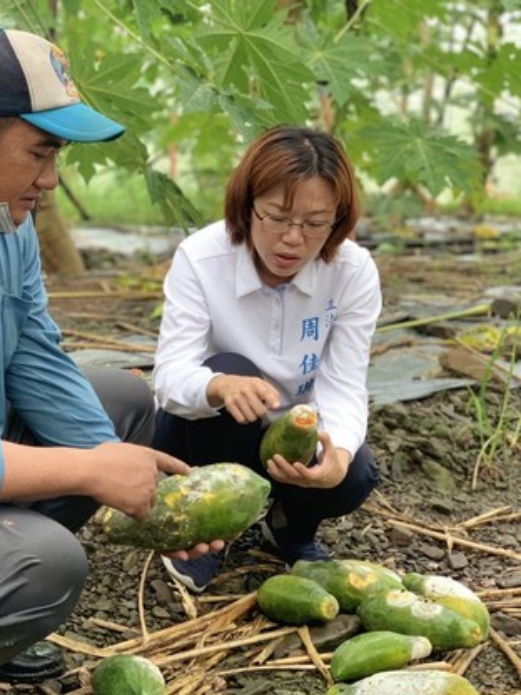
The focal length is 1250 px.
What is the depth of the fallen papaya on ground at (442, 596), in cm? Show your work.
Edge pixels: (406, 574), (489, 633)
Actual size ≈ 21.4 cm
Apparent size = sqrt((489 - 406)^2 + (633 - 574)^2) = 102 px
Depth = focal length * actual size / apparent size = 1250 * 21.4 / 102 = 262.3 cm
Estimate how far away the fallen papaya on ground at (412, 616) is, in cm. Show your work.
Edge pixels: (361, 603), (483, 639)
Actual size ≈ 25.7 cm
Apparent size = sqrt((483 - 361)^2 + (639 - 603)^2) = 127 px
Depth = focal length * actual size / apparent size = 1250 * 25.7 / 127 = 253.0 cm
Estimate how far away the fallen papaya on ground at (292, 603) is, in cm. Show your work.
Edge pixels: (255, 595), (339, 607)
Actual size ≈ 17.9 cm
Apparent size = sqrt((339 - 255)^2 + (607 - 595)^2) = 85 px
Depth = focal length * actual size / apparent size = 1250 * 17.9 / 85 = 263.2 cm
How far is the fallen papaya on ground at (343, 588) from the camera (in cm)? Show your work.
Edge pixels: (291, 573), (396, 573)
Actual size ≈ 22.8 cm
Apparent size = 396 - 291 = 105 px
Depth = focal length * actual size / apparent size = 1250 * 22.8 / 105 = 271.4 cm
